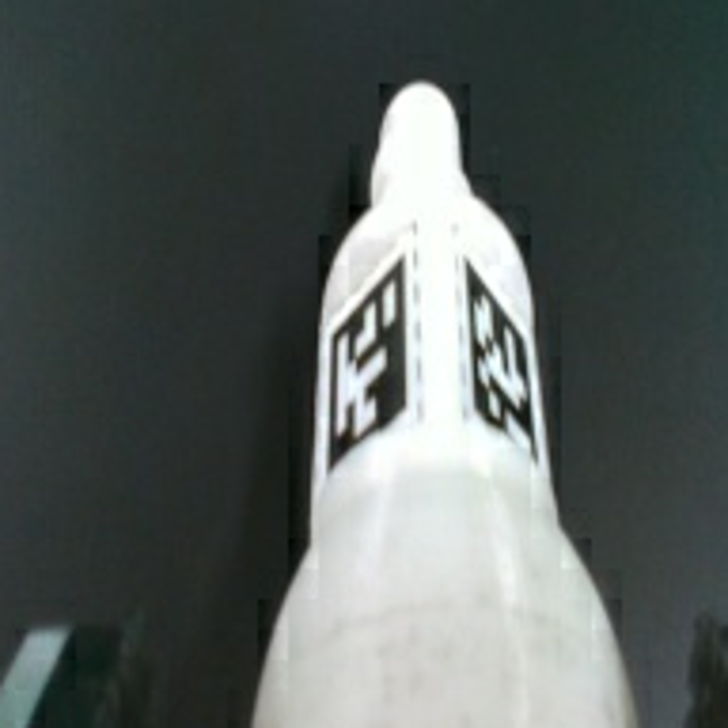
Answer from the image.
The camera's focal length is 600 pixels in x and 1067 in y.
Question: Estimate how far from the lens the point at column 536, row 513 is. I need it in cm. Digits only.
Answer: 9.2

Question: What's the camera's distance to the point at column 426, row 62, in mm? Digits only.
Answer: 186

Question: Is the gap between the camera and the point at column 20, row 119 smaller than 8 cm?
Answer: No

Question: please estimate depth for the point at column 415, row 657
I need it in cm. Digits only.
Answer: 7.7

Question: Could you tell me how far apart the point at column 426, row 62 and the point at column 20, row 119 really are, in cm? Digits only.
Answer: 11.5

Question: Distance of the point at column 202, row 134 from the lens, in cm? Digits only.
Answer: 17.0

